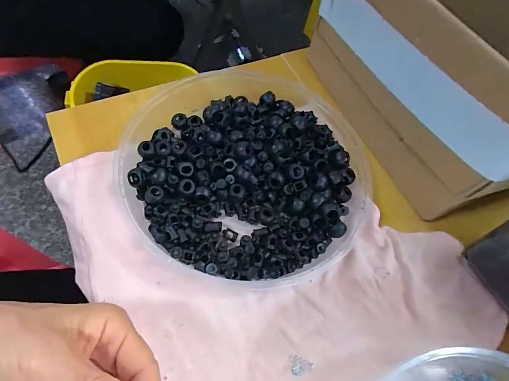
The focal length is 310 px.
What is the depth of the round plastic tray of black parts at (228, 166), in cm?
30.9
